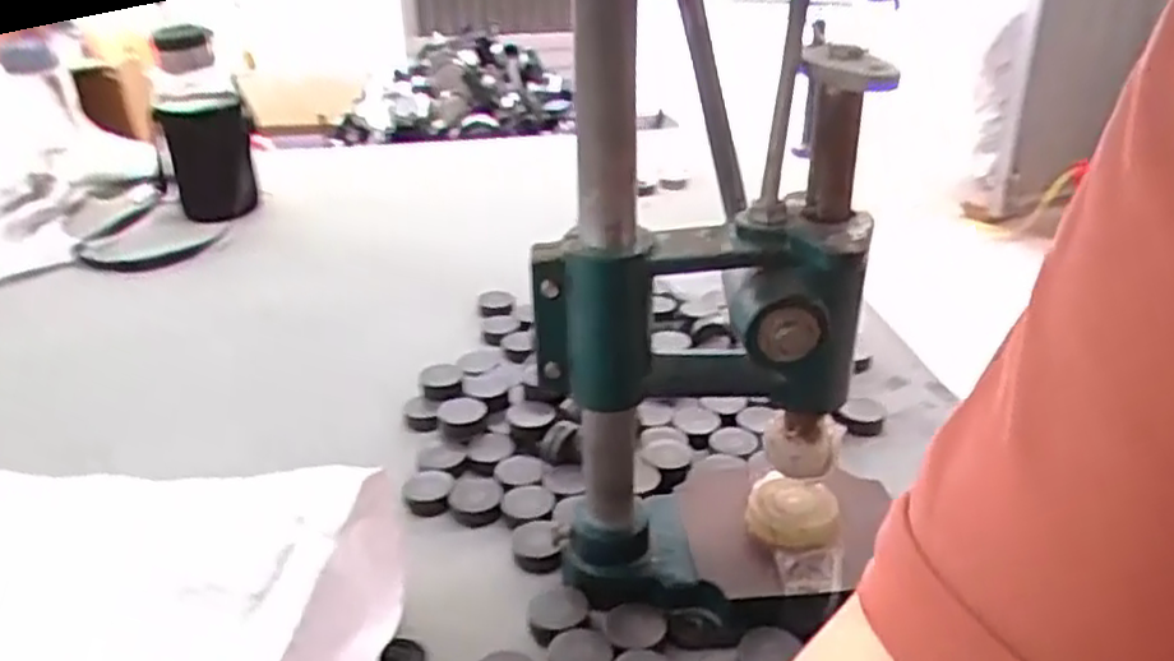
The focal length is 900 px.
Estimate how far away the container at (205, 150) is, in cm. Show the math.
Opposite edges: (194, 96), (221, 221)
Actual size ≈ 14.3 cm
Size in the image = sqrt((221 - 194)^2 + (221 - 96)^2) = 128 px
Depth = focal length * actual size / size in the image = 900 * 14.3 / 128 = 100.5 cm
